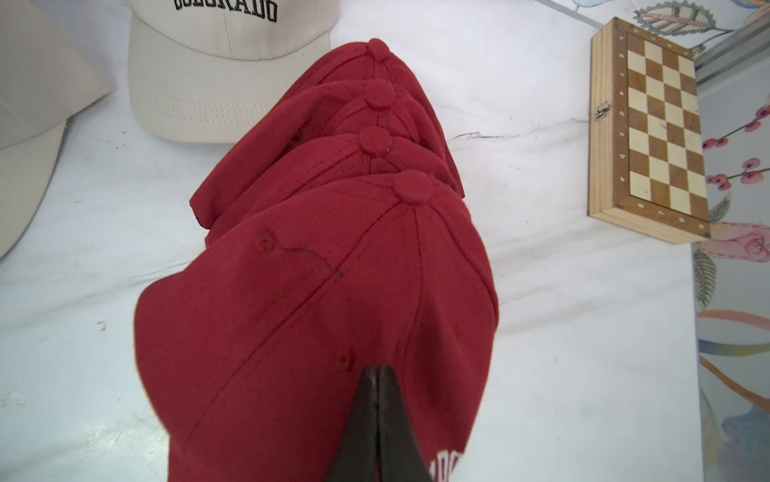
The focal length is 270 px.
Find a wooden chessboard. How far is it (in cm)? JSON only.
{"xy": [645, 171], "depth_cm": 29.2}
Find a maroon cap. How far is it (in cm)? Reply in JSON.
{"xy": [327, 159], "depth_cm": 12.5}
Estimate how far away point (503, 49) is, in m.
0.33
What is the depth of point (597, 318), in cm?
27.9
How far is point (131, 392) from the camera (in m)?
0.19
